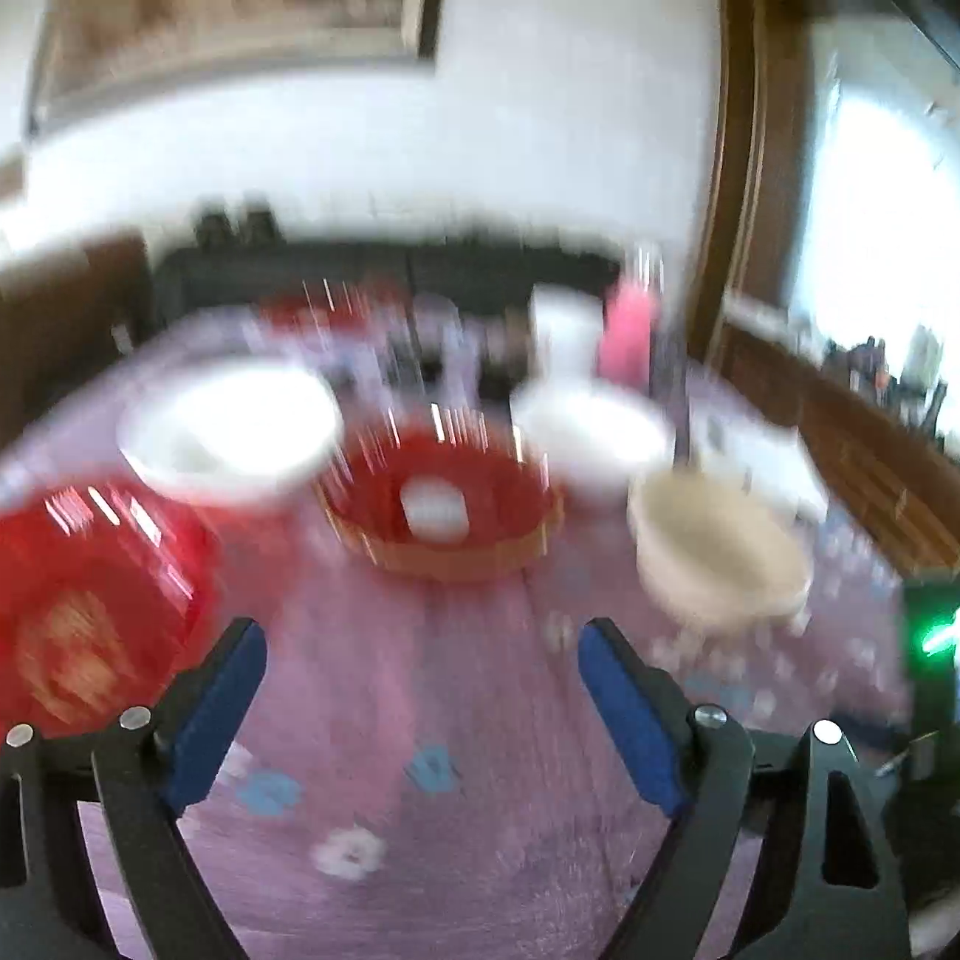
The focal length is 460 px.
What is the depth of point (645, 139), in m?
1.218
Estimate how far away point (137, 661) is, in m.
0.183
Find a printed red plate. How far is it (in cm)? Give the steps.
Location: (508, 504)
Opposite edges: (348, 437), (536, 559)
Apparent size = √((536 − 348)² + (559 − 437)²) = 224 px
True size ≈ 15.4 cm
Depth = focal length × true size ÷ apparent size = 460 × 15.4 ÷ 224 = 31.6 cm
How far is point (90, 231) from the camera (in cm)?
131.9
